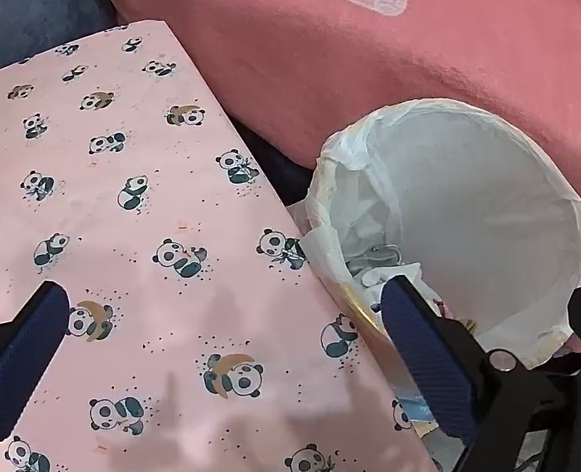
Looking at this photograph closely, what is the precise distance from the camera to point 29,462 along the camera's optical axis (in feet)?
0.576

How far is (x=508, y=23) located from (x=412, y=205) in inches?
10.41

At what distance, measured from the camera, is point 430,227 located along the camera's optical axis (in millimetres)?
454

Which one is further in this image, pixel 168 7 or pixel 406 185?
pixel 168 7

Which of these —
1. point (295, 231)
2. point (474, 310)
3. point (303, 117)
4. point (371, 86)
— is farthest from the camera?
point (303, 117)

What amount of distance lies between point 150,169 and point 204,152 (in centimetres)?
4.7

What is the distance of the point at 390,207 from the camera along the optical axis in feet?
1.391

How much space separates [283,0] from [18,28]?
1.666ft

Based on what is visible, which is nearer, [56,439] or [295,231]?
[56,439]

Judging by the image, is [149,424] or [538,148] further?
[538,148]

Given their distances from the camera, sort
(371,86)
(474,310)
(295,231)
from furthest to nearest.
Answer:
(474,310) → (371,86) → (295,231)

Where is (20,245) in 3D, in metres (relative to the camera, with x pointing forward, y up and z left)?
(0.251, -0.015, 0.207)

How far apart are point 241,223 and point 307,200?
0.049m

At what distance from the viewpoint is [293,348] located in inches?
9.14

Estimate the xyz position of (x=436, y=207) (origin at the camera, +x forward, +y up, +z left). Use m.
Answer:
(0.428, 0.028, -0.169)

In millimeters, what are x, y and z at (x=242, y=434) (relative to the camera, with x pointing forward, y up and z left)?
(205, -116, 23)

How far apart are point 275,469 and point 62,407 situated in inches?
5.28

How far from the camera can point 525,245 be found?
348 mm

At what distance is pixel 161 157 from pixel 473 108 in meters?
0.289

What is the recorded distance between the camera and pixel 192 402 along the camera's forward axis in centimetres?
21.2

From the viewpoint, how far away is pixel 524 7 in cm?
40.7

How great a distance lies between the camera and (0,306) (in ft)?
0.736

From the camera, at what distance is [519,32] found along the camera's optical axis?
1.218ft
